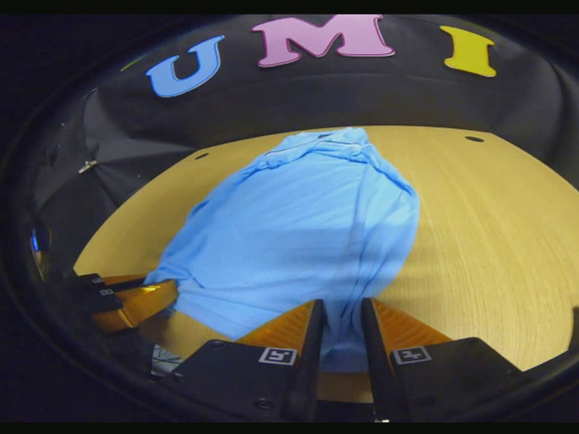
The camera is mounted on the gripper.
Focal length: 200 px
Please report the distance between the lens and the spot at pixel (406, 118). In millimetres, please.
approx. 508 mm
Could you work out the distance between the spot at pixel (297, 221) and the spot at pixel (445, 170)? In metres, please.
approx. 0.277 m
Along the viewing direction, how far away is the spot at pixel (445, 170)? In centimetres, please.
approx. 26.5 cm
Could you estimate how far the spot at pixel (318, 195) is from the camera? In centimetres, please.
approx. 28.1 cm
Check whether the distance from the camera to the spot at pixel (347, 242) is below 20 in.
yes
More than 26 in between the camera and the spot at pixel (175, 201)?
no
